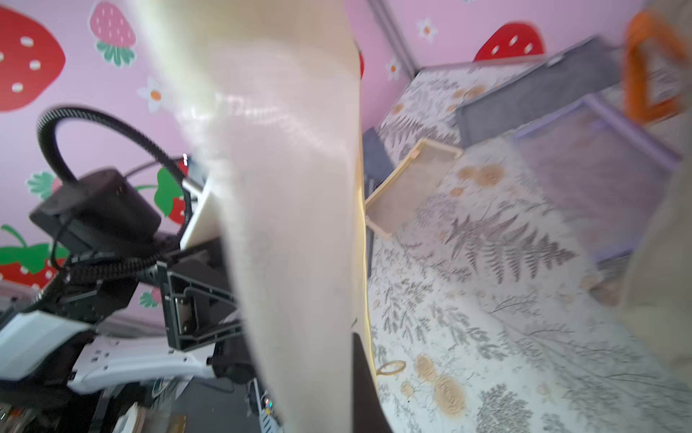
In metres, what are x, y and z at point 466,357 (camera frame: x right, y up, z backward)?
(0.162, -0.176, -0.315)

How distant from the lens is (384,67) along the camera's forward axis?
0.724 metres

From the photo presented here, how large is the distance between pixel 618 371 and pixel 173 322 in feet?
1.316

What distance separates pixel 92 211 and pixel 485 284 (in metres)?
0.436

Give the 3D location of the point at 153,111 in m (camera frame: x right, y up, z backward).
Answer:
(-0.403, 0.201, -0.516)

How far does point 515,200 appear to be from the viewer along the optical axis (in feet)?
1.210

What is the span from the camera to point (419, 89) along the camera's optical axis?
671 millimetres

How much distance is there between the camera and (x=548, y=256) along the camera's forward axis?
31.0cm

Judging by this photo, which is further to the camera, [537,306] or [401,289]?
[401,289]

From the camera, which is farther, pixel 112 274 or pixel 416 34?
pixel 416 34

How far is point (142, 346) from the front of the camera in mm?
388

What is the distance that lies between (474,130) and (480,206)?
0.170 metres

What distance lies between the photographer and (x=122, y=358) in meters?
0.369

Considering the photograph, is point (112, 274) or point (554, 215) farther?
point (554, 215)

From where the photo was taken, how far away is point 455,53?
61.7 centimetres

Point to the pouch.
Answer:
(292, 224)

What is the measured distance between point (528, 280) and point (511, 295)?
0.028 m

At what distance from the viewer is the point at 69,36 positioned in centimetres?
42.9
